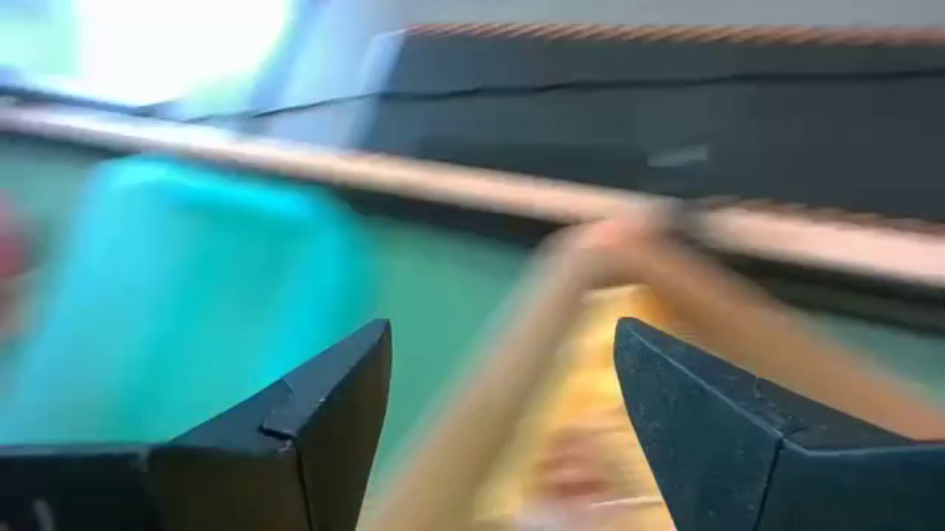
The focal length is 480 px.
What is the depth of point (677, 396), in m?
0.08
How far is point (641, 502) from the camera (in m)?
0.21
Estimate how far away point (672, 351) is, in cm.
8.8
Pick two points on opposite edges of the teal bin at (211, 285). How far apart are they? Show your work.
True size ~ 20.6 cm
Edges: (45, 300), (368, 300)
Size in the image = 368 - 45 = 323 px
